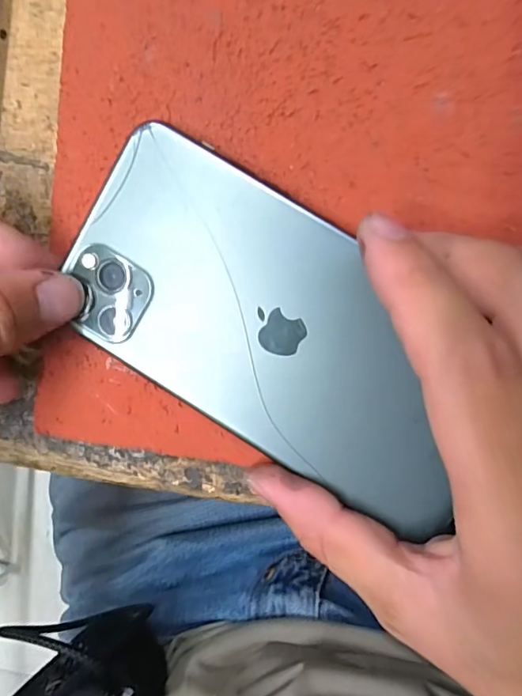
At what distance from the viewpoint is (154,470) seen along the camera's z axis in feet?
0.605

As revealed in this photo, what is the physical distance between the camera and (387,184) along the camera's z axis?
0.524 feet

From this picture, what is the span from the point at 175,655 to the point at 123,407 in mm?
213

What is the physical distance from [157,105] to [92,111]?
0.023 metres

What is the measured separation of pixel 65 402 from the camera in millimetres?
181

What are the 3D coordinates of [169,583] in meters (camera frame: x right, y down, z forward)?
(-0.066, 0.170, 0.355)

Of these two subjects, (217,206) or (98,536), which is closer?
(217,206)

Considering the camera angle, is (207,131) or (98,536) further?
(98,536)

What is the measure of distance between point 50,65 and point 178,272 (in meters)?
0.089

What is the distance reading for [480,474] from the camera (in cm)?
10.6

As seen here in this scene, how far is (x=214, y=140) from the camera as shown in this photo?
0.165m

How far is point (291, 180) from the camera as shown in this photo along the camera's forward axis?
0.536ft

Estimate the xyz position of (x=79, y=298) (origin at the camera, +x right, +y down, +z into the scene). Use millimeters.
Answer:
(-60, -16, 162)

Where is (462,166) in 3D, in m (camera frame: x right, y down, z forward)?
(0.064, -0.057, 0.155)

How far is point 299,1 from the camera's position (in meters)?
0.157

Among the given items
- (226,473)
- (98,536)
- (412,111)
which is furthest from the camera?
(98,536)

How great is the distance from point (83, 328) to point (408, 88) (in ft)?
0.432

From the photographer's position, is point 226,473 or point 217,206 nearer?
point 217,206

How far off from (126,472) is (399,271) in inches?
4.98

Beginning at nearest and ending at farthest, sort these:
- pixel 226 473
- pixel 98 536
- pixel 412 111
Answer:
pixel 412 111
pixel 226 473
pixel 98 536

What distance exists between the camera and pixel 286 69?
0.160 metres

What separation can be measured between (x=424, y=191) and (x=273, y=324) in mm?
65

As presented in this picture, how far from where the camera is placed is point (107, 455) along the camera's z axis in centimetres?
18.6
